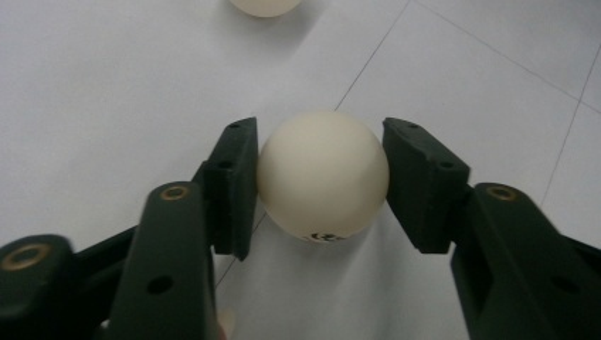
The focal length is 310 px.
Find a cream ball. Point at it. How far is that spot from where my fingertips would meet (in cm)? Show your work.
Where the fingertips would meet: pixel (313, 156), depth ≈ 10.8 cm
Cream ball: pixel (323, 176), depth ≈ 8.4 cm
Ahead = object depth - fingertip depth = 8.4 - 10.8 = -2.4 cm
Right of the fingertips ≈ 0.2 cm
Down from the fingertips ≈ 0.6 cm
Straight-line distance = √(ahead² + right² + down²) = √((-2.4)² + 0.2² + 0.6²) = 2.5 cm
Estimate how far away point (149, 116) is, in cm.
11.4
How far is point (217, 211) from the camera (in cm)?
7.9
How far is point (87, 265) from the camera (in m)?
0.067
